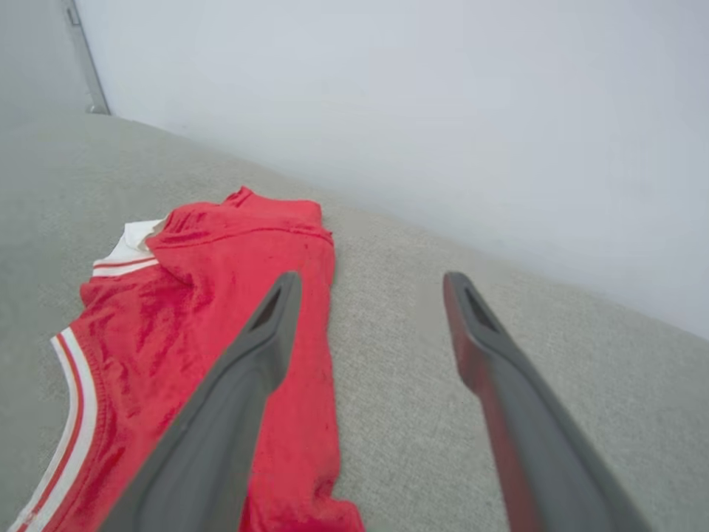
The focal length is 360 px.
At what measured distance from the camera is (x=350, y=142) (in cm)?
64.7

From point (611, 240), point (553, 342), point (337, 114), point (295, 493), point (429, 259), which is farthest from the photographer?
point (337, 114)

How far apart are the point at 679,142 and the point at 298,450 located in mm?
537

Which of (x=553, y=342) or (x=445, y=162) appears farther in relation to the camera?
(x=445, y=162)

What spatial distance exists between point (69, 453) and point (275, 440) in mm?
125

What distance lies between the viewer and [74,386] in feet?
0.810

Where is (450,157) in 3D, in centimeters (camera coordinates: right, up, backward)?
(15.3, 17.3, -56.9)

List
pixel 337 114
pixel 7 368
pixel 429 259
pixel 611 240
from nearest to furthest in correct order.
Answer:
1. pixel 7 368
2. pixel 429 259
3. pixel 611 240
4. pixel 337 114

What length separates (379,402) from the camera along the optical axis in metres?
0.263

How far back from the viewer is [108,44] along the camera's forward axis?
84.0 cm

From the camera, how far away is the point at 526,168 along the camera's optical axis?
518mm

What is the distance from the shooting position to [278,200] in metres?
0.438

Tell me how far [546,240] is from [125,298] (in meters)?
0.562

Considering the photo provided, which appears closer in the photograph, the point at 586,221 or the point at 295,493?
the point at 295,493

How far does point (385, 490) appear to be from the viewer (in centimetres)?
22.1

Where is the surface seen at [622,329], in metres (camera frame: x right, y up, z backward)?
(0.274, -0.065, -0.354)

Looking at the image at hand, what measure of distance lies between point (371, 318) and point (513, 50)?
398mm

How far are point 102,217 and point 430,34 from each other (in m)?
0.476

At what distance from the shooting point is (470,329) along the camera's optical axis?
3.35 inches

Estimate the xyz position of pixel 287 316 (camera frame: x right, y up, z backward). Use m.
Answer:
(-0.017, -0.013, -0.095)

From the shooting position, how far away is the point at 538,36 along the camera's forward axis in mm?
428

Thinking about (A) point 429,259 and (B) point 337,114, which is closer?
(A) point 429,259

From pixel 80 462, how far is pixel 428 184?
1.826ft
